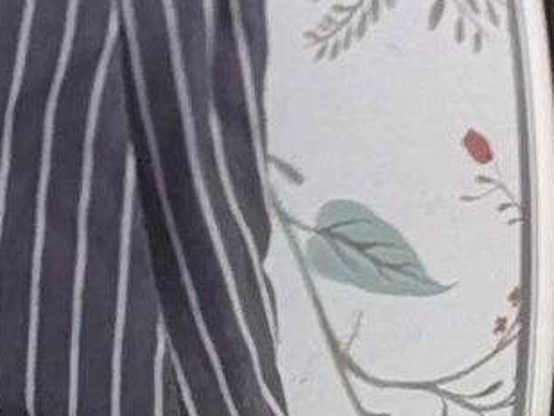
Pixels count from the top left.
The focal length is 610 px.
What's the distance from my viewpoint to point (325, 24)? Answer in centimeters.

10.7 cm, roughly.

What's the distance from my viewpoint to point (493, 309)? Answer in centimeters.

12.5 cm, roughly.

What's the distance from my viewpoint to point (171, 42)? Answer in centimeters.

9.3 cm, roughly.

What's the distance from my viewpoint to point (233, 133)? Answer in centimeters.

9.9 cm, roughly.

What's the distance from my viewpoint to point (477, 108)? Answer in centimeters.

12.1 cm, roughly.

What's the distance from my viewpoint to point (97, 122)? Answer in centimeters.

9.0 cm, roughly.

